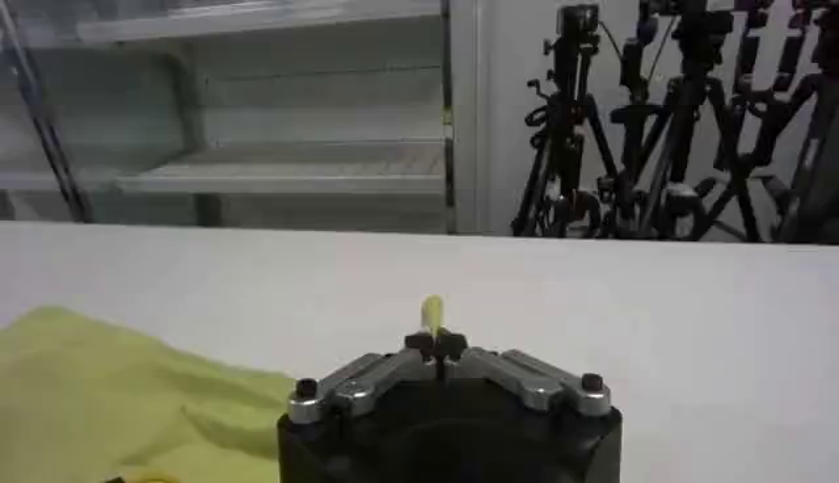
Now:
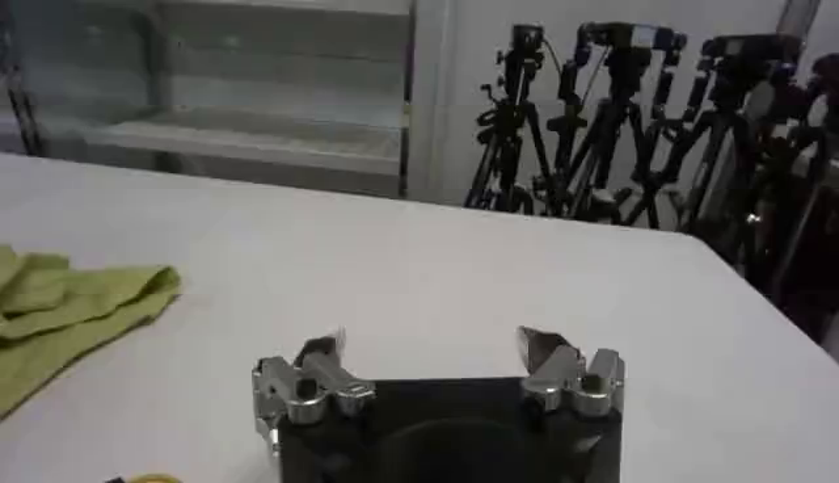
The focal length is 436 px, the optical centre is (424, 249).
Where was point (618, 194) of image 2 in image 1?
[699, 187]
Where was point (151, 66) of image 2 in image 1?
[183, 106]
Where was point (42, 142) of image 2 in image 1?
[80, 195]
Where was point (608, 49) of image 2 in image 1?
[676, 18]
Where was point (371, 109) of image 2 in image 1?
[408, 122]
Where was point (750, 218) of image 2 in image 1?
out of view
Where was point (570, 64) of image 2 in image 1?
[633, 43]
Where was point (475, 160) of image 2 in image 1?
[526, 166]
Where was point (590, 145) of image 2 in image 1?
[661, 134]
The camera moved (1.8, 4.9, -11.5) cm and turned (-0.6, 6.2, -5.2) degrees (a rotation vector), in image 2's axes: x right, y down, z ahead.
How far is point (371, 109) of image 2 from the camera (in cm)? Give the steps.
In image 1: (408, 122)
Lens distortion: small
Without the rotation = (408, 122) rotated by (0.6, -6.2, 5.2) degrees = (372, 113)
Disparity in y = 113 − 109 = 4 px, too small to triangulate
Depth ≈ 139.4 cm
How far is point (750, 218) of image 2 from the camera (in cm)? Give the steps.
In image 1: out of view, so can't triangulate
Depth ≈ 100.5 cm
